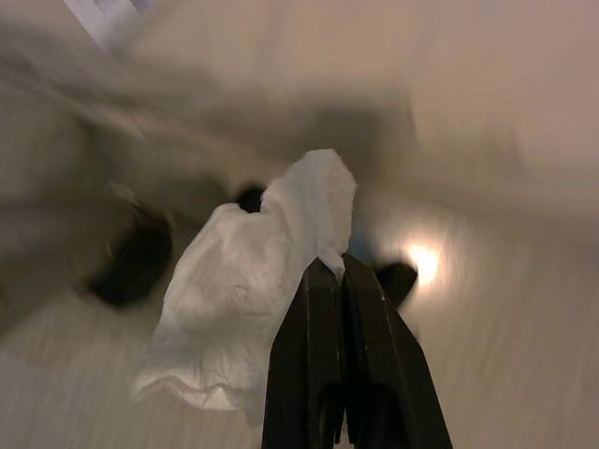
the spot at pixel (x=262, y=118)-the spot at pixel (x=209, y=370) closer to camera = the spot at pixel (x=209, y=370)
depth of the spot at pixel (x=469, y=325) = 0.633 metres
the crumpled white tissue at (x=248, y=291) z-depth = 0.137 metres
farther from camera (the spot at pixel (x=193, y=400) vs the spot at pixel (x=421, y=119)) = the spot at pixel (x=421, y=119)
Euclidean distance the crumpled white tissue at (x=248, y=291) to the spot at pixel (x=421, y=119) = 0.146 metres
the spot at pixel (x=202, y=267) camera depth = 0.150 metres
sensor-to-spot at pixel (x=362, y=285) distance = 0.083 metres
